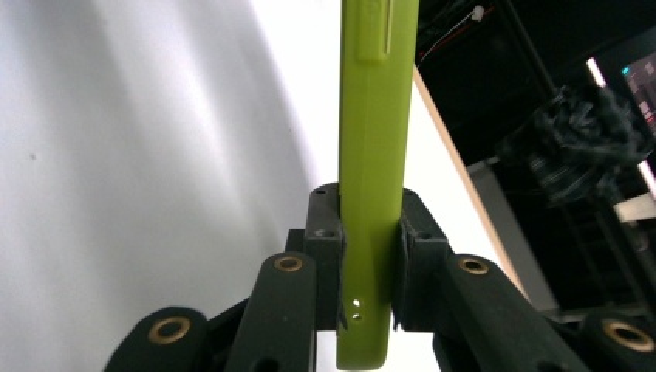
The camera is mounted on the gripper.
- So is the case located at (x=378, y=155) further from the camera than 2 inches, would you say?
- yes
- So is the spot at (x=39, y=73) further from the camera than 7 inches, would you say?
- no
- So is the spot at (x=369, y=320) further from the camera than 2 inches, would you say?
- yes
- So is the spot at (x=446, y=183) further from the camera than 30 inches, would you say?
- no
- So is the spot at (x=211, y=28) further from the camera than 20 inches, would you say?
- no
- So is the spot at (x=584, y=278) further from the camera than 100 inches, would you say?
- no
